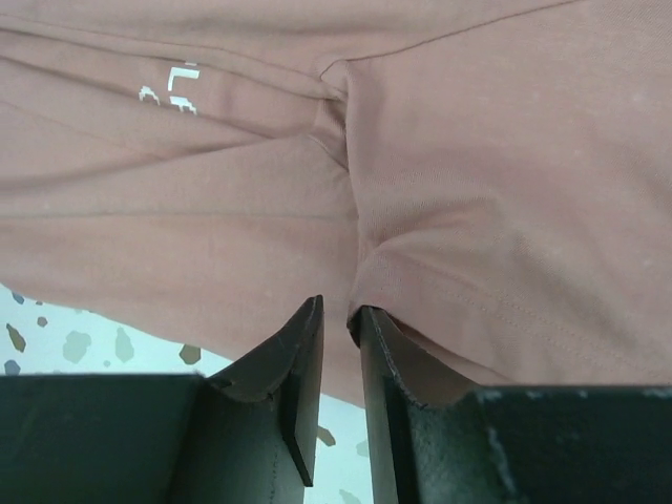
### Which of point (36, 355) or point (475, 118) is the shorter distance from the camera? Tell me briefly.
Point (475, 118), it seems.

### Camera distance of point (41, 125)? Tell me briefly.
About 20.1 cm.

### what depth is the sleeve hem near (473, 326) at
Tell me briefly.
Somewhere near 17.0 cm.

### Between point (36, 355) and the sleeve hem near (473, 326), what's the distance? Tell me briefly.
That's roughly 26.3 cm.

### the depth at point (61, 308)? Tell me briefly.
It's roughly 24.0 cm from the lens.

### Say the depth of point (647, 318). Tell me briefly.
Roughly 14.9 cm.

